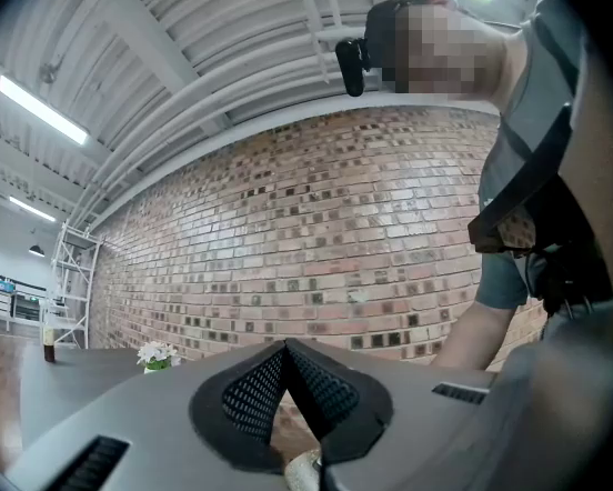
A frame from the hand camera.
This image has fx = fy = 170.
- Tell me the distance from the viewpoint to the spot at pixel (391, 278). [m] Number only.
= 0.635
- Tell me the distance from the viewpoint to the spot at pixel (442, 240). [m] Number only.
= 0.637
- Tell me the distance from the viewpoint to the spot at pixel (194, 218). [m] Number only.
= 0.990
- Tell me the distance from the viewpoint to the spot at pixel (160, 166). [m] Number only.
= 1.495
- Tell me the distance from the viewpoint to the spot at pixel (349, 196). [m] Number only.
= 0.795
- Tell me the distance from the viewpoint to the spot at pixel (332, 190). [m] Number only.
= 0.823
